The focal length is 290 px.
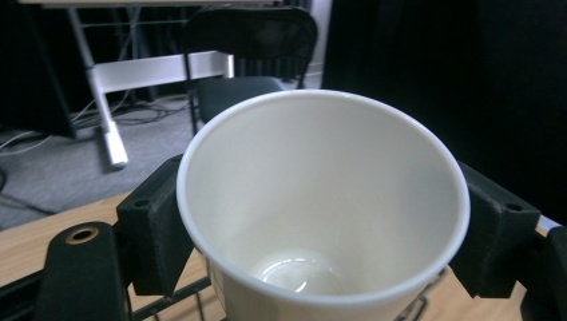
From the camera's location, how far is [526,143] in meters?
0.97

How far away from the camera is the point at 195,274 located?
306mm

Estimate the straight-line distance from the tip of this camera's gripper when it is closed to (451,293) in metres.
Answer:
0.29

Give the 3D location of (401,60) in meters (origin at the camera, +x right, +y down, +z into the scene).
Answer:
(0.545, -0.461, 1.333)

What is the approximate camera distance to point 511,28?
0.94m

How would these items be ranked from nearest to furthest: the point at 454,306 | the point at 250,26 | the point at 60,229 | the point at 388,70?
the point at 454,306
the point at 60,229
the point at 250,26
the point at 388,70

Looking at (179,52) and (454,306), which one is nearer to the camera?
(454,306)

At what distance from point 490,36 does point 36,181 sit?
1.94m

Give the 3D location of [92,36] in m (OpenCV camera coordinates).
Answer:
(-1.062, -0.691, 1.602)

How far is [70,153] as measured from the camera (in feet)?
4.92

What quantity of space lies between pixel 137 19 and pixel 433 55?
158.6cm

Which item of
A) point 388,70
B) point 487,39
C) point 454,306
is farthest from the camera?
point 388,70

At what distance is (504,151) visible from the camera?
1.03 meters

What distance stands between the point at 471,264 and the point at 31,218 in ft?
4.96

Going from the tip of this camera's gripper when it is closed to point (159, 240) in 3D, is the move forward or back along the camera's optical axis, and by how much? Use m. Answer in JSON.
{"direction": "back", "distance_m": 0.045}

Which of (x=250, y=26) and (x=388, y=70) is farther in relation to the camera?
(x=388, y=70)

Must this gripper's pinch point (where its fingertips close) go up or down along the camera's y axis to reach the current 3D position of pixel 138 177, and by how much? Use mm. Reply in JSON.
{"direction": "down", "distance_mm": 70}

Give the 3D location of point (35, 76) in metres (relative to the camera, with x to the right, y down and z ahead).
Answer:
(-1.065, -0.360, 1.236)

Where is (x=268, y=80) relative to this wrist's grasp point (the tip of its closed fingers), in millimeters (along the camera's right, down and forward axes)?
(-77, -352, 1140)

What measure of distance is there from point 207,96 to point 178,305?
0.91 m

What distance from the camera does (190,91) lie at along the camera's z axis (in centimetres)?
107.1

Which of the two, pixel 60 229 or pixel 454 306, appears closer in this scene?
pixel 454 306

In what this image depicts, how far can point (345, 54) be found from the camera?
129.1cm

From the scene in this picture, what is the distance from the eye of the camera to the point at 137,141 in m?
1.62

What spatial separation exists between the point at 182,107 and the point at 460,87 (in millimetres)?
1636

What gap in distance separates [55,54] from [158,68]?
0.53 meters

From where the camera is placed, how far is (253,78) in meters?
1.28
